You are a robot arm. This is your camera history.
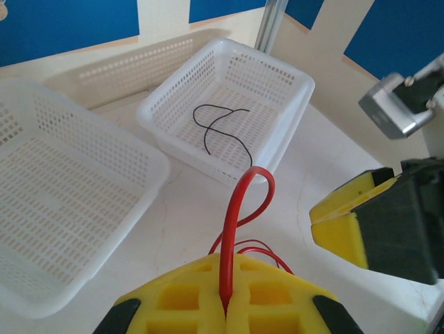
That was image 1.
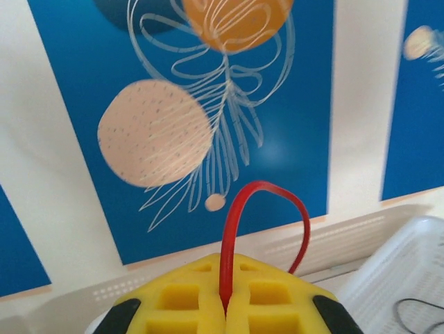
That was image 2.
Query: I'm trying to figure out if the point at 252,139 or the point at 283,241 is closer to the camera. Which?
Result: the point at 252,139
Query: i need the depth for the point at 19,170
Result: approx. 39.8cm
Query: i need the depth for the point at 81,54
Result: approx. 36.1cm
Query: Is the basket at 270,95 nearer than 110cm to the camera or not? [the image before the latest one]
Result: yep
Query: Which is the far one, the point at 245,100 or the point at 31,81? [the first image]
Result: the point at 245,100
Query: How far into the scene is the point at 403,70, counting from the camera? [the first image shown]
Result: approx. 59.0cm
